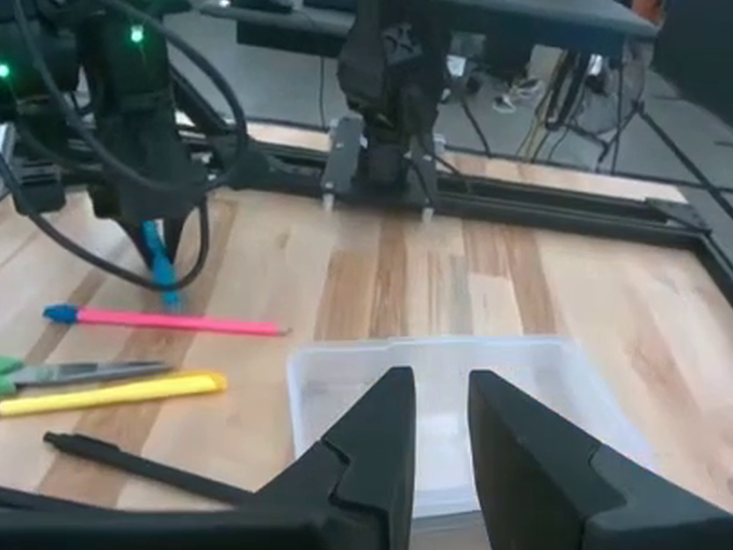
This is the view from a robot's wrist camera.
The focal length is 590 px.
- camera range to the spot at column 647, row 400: 446 mm
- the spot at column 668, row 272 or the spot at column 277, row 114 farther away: the spot at column 277, row 114
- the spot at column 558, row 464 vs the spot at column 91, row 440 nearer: the spot at column 558, row 464
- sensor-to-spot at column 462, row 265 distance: 573 mm
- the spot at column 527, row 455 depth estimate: 72 mm
